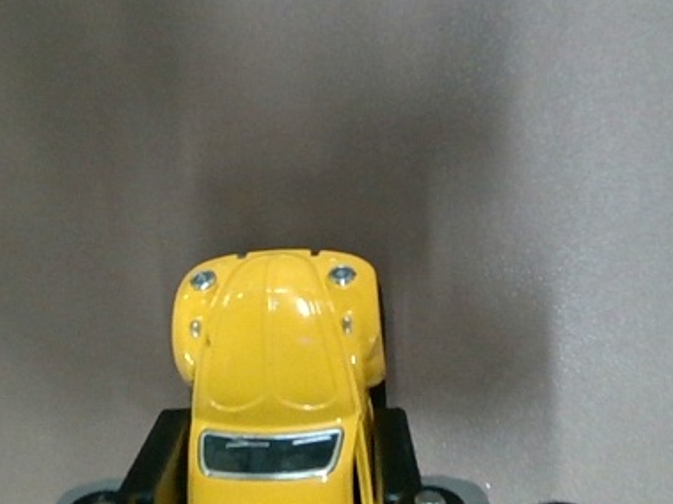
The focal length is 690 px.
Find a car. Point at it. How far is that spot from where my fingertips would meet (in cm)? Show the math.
Where the fingertips would meet: at (283, 441), depth ≈ 16.4 cm
Car: at (276, 329), depth ≈ 14.1 cm
Forward = object depth - fingertip depth = 14.1 - 16.4 = -2.3 cm
Right of the fingertips ≈ 0.0 cm
Down from the fingertips ≈ -3.1 cm
Total distance = sqrt(forward^2 + right^2 + down^2) = sqrt((-2.3)^2 + 0.0^2 + (-3.1)^2) = 3.9 cm
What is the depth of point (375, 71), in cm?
15.6
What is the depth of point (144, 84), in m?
0.16
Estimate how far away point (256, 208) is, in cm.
16.3
